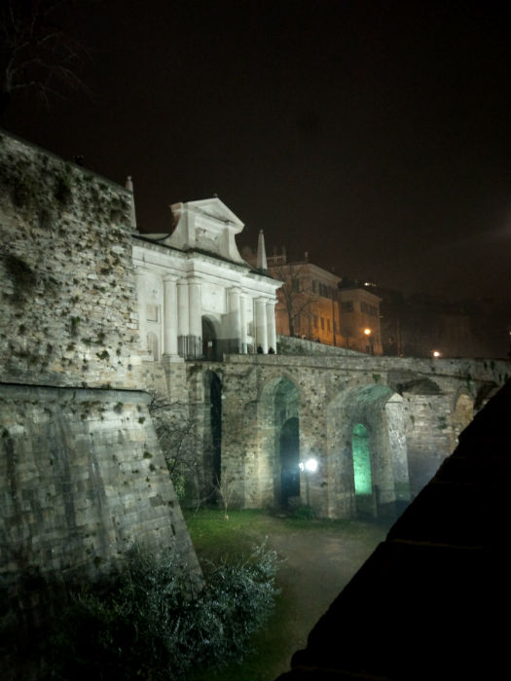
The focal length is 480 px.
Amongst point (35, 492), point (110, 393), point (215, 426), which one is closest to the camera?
point (35, 492)

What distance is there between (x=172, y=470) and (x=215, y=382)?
9028 mm

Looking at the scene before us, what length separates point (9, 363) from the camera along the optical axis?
9.80 metres

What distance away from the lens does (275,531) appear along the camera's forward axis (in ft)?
66.9

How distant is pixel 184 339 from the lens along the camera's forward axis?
29.1 meters

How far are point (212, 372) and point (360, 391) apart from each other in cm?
835

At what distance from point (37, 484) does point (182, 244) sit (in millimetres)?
22474

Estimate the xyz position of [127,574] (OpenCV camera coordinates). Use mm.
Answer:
(-2714, 4982, 10289)

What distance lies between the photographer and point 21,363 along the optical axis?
32.9ft

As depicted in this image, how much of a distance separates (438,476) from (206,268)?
2880 centimetres

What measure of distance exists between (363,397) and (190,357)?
10288 millimetres

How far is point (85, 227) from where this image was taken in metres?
11.9

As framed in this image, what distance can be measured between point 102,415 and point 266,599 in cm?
624

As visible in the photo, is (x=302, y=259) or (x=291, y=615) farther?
(x=302, y=259)

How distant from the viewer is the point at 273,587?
14492mm

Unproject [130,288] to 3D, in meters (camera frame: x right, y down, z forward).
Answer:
(-3.25, -1.36, 12.59)

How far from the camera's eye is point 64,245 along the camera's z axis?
11.4m

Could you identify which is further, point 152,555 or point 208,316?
point 208,316

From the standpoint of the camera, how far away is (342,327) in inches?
2472

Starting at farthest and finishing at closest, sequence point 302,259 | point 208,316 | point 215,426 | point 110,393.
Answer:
point 302,259, point 208,316, point 215,426, point 110,393

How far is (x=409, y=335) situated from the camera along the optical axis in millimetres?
72625

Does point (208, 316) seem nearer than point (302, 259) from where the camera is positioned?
Yes

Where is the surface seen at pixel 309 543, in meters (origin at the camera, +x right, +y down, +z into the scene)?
(2.12, 8.04, 19.16)
